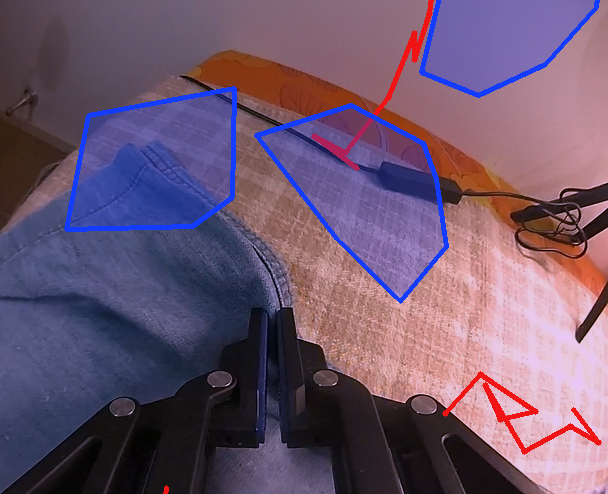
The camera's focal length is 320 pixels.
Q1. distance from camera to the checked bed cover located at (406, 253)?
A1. 19.9 cm

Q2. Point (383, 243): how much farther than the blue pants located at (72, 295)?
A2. 8.0 cm

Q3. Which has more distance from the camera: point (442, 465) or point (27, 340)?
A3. point (27, 340)

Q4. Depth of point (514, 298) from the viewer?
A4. 21.4 cm

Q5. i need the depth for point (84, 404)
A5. 9.7 cm

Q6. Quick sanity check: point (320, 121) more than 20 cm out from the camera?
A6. yes

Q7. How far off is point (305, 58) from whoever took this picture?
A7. 27.8 cm

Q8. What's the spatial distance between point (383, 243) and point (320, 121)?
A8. 12.0 cm

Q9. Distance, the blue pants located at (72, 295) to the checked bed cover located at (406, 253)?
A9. 19.1 cm

